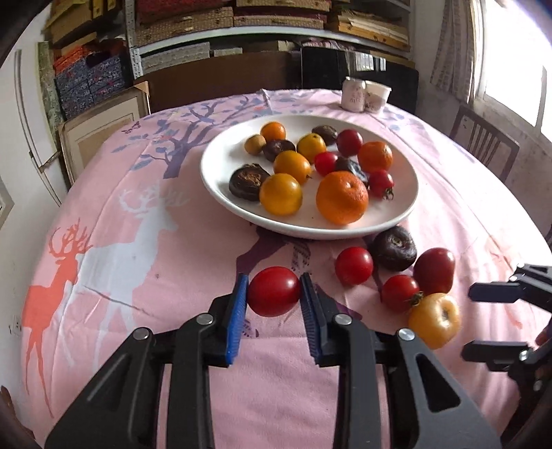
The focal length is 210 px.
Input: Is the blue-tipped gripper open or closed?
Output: It is open, with its blue-tipped fingers apart.
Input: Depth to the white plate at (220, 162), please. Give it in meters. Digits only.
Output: 0.241
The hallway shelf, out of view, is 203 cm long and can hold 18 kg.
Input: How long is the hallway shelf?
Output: The hallway shelf is 203 cm long.
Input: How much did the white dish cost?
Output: I can't tell the white dish's price from a photo.
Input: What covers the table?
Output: The table is covered with a pink cloth printed with deer and trees.
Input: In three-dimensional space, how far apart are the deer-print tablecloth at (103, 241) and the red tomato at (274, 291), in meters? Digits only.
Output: 0.199
